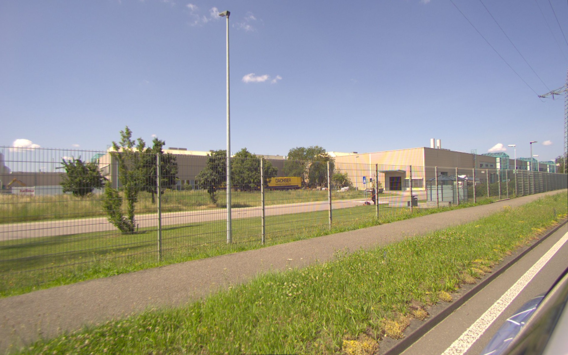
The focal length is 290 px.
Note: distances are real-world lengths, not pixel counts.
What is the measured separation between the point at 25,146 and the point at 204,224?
11.2 metres

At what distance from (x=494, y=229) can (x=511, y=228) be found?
0.43m

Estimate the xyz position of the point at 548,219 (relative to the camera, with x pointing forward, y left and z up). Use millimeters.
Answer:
(8950, -8159, -1341)

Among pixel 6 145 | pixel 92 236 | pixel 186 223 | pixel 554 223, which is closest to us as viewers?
pixel 6 145

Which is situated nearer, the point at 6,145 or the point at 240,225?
the point at 6,145

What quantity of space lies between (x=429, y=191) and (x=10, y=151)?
13.7m

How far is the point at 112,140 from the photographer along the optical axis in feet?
41.3

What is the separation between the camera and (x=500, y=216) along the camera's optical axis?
9490 mm

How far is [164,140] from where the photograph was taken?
108 feet

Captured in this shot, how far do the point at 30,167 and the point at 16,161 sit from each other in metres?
0.18

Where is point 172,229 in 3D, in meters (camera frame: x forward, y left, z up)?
(13.46, 4.94, -2.45)

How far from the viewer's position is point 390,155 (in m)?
78.0

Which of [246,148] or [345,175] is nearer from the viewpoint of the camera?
[345,175]

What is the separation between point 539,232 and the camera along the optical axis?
7196 mm

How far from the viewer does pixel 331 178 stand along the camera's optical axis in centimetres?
894

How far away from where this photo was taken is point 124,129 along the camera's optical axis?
1343cm

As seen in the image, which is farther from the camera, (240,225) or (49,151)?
(240,225)

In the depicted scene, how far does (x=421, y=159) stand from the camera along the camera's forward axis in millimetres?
71779

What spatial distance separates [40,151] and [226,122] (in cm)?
587

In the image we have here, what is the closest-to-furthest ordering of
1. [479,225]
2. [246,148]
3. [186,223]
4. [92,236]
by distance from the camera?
[479,225], [92,236], [186,223], [246,148]

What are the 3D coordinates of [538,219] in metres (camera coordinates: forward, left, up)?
(8.88, -7.81, -1.31)

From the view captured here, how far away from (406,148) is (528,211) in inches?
2697

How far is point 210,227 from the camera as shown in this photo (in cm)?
1385
